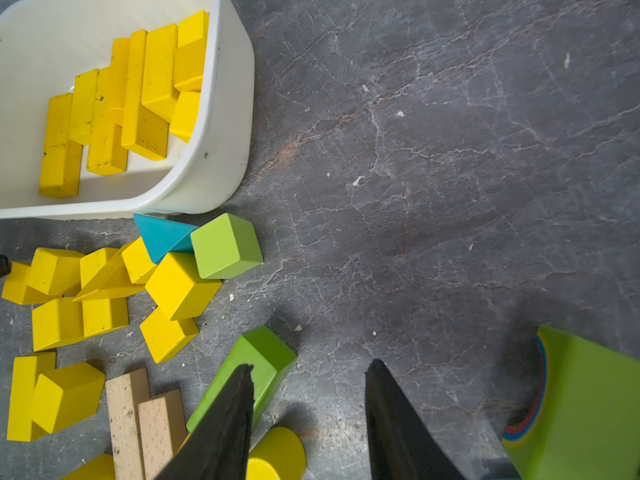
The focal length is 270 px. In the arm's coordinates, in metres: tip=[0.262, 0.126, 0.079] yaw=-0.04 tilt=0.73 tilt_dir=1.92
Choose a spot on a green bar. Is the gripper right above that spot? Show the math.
Green bar: pixel (261, 353)
Going straight down, the gripper lands at: (345, 347)
Error right in the image ≈ -0.042 m
Error up in the image ≈ -0.001 m
Image right, in the arm's axes = (cos(yaw), sin(yaw)) = (cos(-0.04), sin(-0.04)) = (0.999, -0.040)
Image up, in the arm's axes = (-sin(yaw), cos(yaw)) = (0.040, 0.999)
Move = error right × image right + error up × image up = -0.042 × (0.999, -0.040) + (-0.001) × (0.040, 0.999) = (-0.042, 0.001) m
New position = tip + move = (0.262, 0.126) + (-0.042, 0.001) = (0.220, 0.127) m
Length of the move = √((-0.042)² + 0.001²) = 0.042 m
Lined up (within 0.02 m)? 0.042 ≥ 0.02, so no
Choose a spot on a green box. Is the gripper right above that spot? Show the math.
Green box: pixel (593, 407)
Going straight down, the gripper lands at: (345, 347)
Error right in the image ≈ 0.098 m
Error up in the image ≈ -0.009 m
Image right, in the arm's axes = (cos(yaw), sin(yaw)) = (cos(-0.04), sin(-0.04)) = (0.999, -0.040)
Image up, in the arm's axes = (-sin(yaw), cos(yaw)) = (0.040, 0.999)
Move = error right × image right + error up × image up = 0.098 × (0.999, -0.040) + (-0.009) × (0.040, 0.999) = (0.098, -0.013) m
New position = tip + move = (0.262, 0.126) + (0.098, -0.013) = (0.360, 0.113) m
Length of the move = √(0.098² + (-0.013)²) = 0.099 m
Lined up (within 0.02 m)? 0.099 ≥ 0.02, so no
